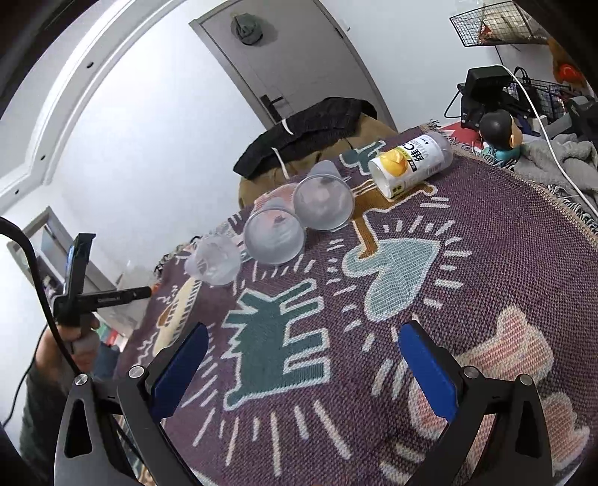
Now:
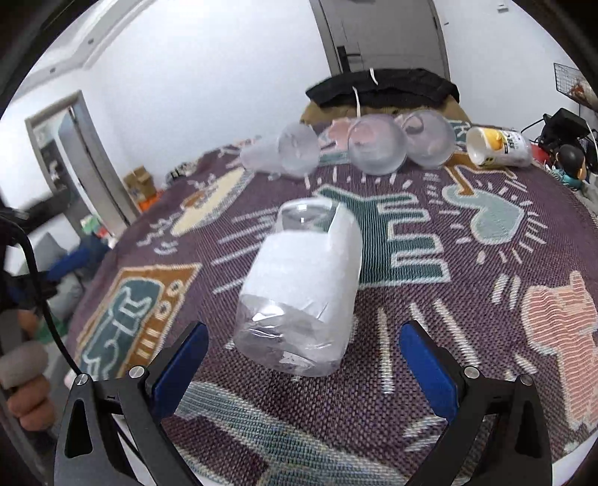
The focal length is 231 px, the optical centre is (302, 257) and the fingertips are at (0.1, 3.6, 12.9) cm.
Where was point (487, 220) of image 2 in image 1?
[386, 285]
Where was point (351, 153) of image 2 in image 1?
[252, 251]
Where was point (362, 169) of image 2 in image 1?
[270, 263]
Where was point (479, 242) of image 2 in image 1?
[370, 321]
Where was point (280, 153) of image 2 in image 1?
[203, 272]
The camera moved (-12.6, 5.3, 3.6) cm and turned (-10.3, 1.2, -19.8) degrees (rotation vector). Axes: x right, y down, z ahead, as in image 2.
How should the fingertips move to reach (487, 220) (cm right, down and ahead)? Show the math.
Same point in image 1: (386, 285)
Lens distortion: too large to triangulate
Depth by eye ≈ 18.4 cm
Right of the camera ≈ 19.6 cm
Down from the camera ≈ -3.9 cm
Offset = (right, down, depth) - fingertips = (19.6, -3.9, 18.4) - (0.1, 3.6, 12.9) = (19.5, -7.5, 5.5) cm
Between the fingers? no
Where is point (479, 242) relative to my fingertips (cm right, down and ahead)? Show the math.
Same point in image 1: (370, 321)
Lens distortion: too large to triangulate
Depth by eye ≈ 17.0 cm
Right of the camera ≈ 16.6 cm
Down from the camera ≈ -1.4 cm
Offset = (right, down, depth) - fingertips = (16.6, -1.4, 17.0) - (0.1, 3.6, 12.9) = (16.5, -5.0, 4.1) cm
Between the fingers? no
